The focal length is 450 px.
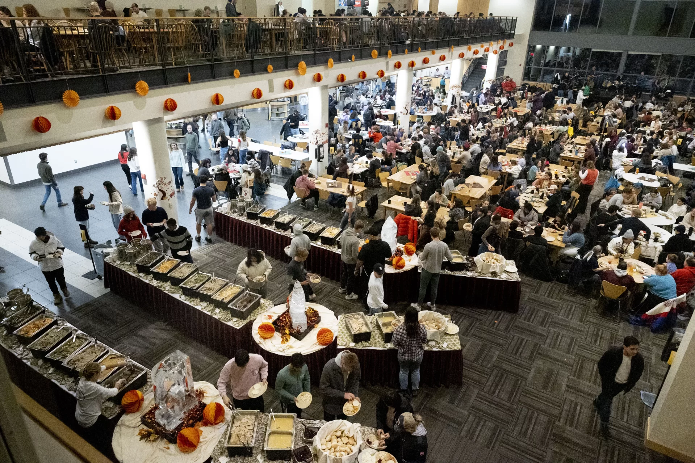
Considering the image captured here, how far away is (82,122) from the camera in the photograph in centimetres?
643

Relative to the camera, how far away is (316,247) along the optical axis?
7.73m

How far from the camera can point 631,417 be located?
535cm

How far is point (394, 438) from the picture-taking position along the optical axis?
398 cm

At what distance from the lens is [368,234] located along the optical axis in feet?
23.2

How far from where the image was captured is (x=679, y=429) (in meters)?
4.77

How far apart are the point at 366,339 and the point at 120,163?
1084cm

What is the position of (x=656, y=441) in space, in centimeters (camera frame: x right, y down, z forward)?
(339, 231, 489)

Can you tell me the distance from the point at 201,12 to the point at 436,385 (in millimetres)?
10299

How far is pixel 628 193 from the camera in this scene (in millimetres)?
9195

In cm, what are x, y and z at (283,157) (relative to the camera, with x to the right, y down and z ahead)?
(-177, -205, 1238)

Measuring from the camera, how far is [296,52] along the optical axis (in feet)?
33.4

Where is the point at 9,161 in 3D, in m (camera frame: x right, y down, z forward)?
(-8.61, -1.78, 11.36)

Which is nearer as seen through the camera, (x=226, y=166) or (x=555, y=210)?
(x=555, y=210)

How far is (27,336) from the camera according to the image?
509 centimetres

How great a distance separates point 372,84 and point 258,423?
2300cm

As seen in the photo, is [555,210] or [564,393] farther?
[555,210]

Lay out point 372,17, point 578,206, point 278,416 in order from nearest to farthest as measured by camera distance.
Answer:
point 278,416, point 578,206, point 372,17

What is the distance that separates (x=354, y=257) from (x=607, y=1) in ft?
77.7

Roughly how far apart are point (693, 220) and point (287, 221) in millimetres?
7686

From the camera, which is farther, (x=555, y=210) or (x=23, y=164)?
(x=23, y=164)

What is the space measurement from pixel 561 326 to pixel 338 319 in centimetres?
367

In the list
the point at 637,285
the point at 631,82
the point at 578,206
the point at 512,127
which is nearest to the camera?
the point at 637,285
